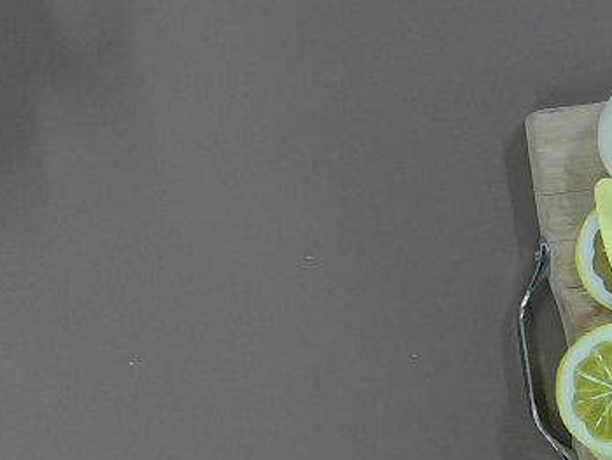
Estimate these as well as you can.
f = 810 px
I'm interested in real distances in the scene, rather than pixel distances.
The distance from the spot at column 77, row 154 to the spot at column 154, row 116 is 4.3 cm.
In this image, the depth of the spot at column 109, row 200 is roughly 39.9 cm.
The spot at column 562, row 42 has a depth from the camera of 39.9 cm.
Judging by eye, the spot at column 77, row 154 is 40.1 cm from the camera.
The estimated depth of the spot at column 126, row 298 from the camera is 39.7 cm.
